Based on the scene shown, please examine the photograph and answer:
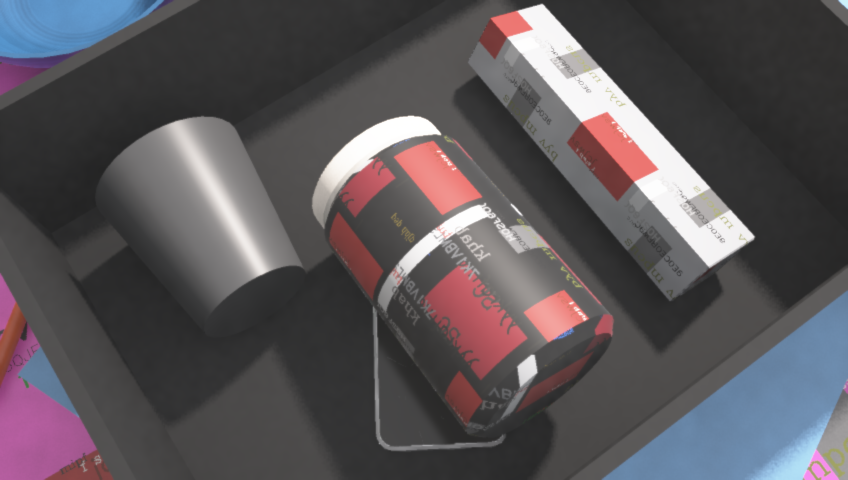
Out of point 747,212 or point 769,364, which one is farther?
point 747,212

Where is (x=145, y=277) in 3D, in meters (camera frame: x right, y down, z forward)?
(-0.162, 0.022, 0.489)

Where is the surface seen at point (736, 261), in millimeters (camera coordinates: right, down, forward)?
(182, 13, 491)

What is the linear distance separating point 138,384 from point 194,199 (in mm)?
117

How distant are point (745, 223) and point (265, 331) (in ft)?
0.945

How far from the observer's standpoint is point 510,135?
0.522 metres

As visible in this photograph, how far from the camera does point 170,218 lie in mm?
419

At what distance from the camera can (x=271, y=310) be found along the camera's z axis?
46.2 cm

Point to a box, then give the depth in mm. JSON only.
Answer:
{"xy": [608, 150], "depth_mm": 461}

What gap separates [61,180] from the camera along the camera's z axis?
46.6 cm

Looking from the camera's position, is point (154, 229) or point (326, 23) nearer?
point (154, 229)

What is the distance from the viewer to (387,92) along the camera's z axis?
1.750 ft

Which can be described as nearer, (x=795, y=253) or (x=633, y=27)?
(x=795, y=253)

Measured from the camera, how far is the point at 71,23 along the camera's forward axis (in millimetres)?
553

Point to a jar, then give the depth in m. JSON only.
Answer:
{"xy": [459, 275], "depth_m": 0.379}

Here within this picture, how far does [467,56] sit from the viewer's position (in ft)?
1.781

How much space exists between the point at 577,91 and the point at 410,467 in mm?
229

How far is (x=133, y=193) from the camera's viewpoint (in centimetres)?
42.5

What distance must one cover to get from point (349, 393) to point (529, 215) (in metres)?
0.149
